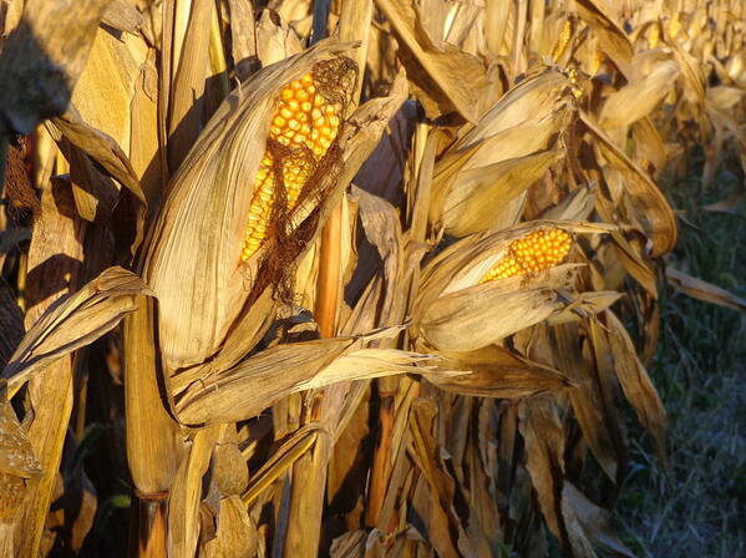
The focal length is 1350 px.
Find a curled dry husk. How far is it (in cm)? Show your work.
Location: (216, 219)
Edge pixels: (168, 369), (268, 67)
Size in the image = sqrt((268 - 168)**2 + (369 - 67)**2) = 318 px
Real size ~ 20.0 cm
Depth = focal length * real size / size in the image = 1350 * 20.0 / 318 = 84.9 cm
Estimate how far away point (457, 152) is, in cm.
118.5
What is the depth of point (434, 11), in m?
1.054
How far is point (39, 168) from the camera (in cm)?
114.1
